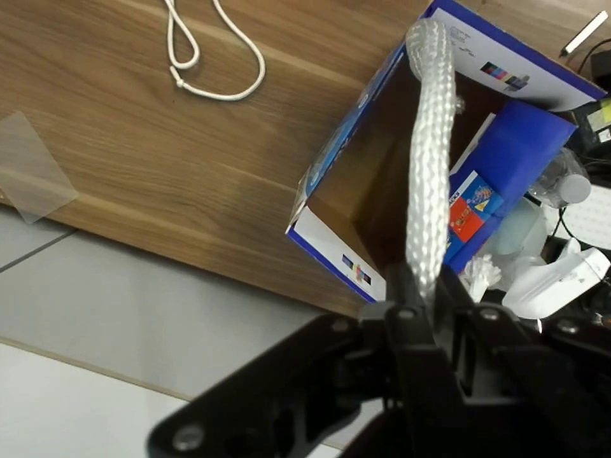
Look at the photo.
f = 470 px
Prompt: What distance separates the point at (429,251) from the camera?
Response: 6.2 inches

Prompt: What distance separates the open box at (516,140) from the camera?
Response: 15.8 inches

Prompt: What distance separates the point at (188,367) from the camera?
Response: 21.1 inches

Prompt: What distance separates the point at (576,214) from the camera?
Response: 24.4 inches

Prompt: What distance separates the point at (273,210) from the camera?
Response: 26.6 inches

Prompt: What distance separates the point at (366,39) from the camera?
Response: 23.1 inches

